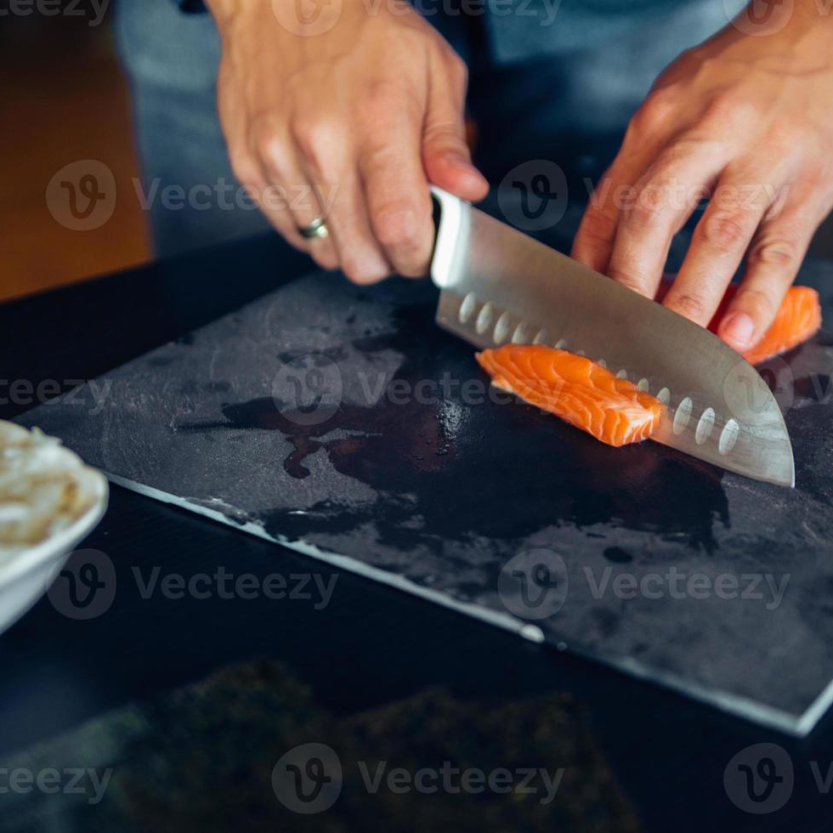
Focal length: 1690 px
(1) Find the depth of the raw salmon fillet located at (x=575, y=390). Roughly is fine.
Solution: About 699 mm
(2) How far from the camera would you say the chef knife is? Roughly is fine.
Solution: About 717 mm
